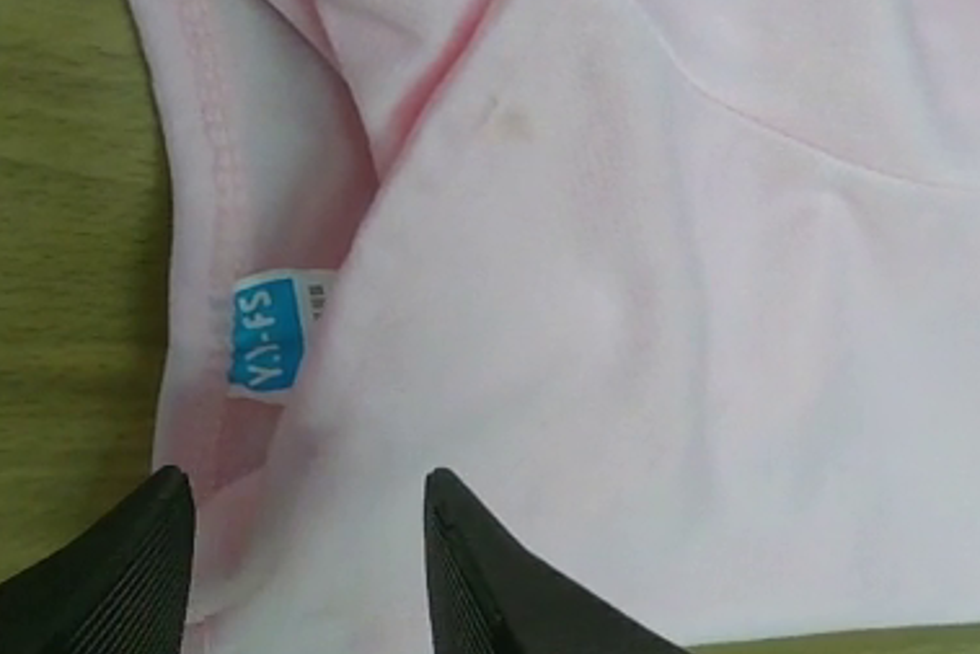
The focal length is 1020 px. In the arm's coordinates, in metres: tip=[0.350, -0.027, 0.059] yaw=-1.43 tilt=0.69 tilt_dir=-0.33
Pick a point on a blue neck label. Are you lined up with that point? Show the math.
Blue neck label: pixel (262, 332)
Where the gripper would land if lowered vertically: (242, 421)
Gap right in the image ≈ 0.004 m
Gap up in the image ≈ 0.017 m
Image right, in the arm's axes = (cos(yaw), sin(yaw)) = (cos(-1.43), sin(-1.43)) = (0.140, -0.990)
Image up, in the arm's axes = (-sin(yaw), cos(yaw)) = (0.990, 0.140)
Move = gap right · image right + gap up · image up = 0.004 · (0.140, -0.990) + 0.017 · (0.990, 0.140) = (0.017, -0.002) m
Goal = tip + move = (0.350, -0.027) + (0.017, -0.002) = (0.367, -0.029) m
Length of the move = √(0.017² + (-0.002)²) = 0.017 m
Lined up (within 0.02 m)? 0.017 < 0.02, so yes
